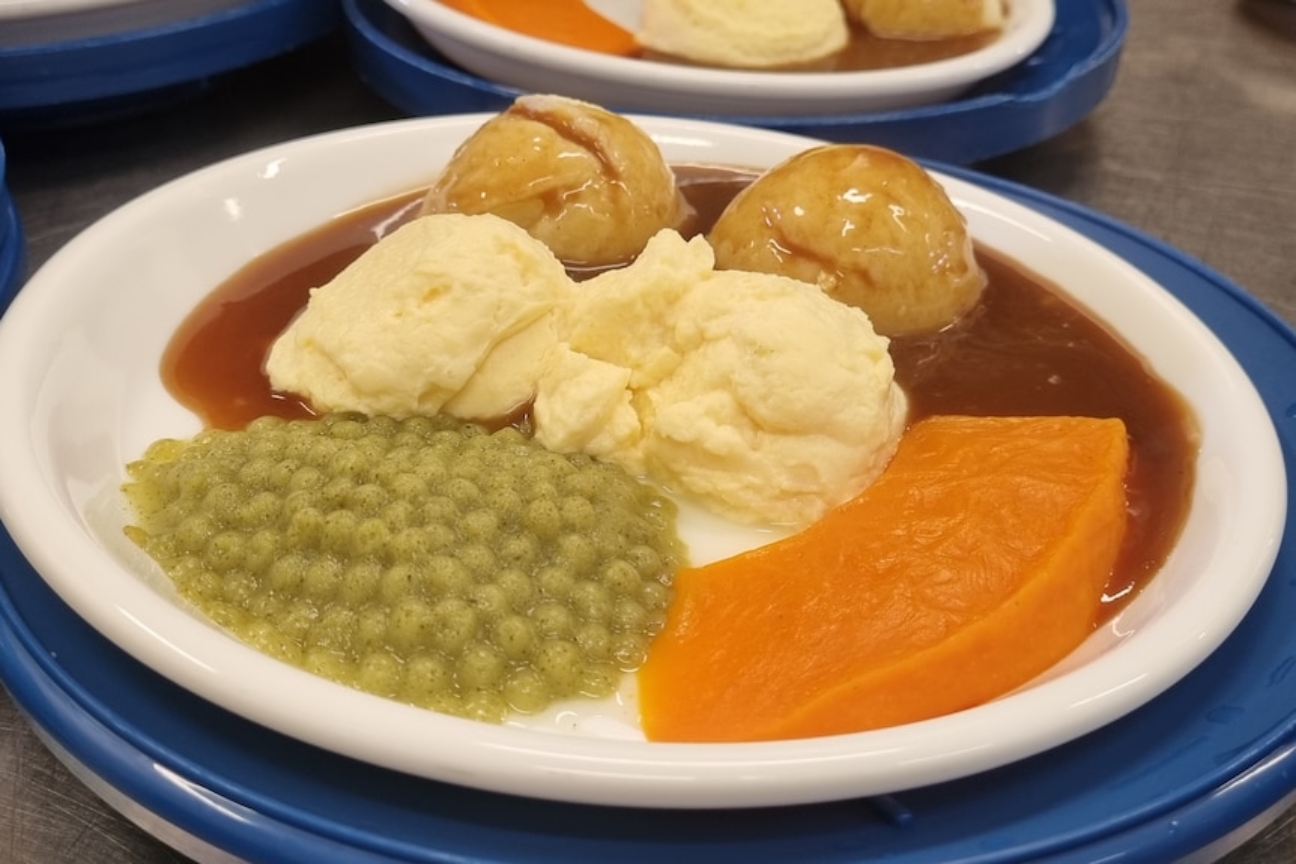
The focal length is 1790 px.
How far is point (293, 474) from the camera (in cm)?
30.5
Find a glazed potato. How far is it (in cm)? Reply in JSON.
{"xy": [856, 235], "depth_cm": 35.1}
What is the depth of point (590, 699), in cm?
28.1
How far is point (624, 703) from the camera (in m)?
0.282
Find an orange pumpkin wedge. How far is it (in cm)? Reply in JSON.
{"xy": [901, 588], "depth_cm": 29.3}
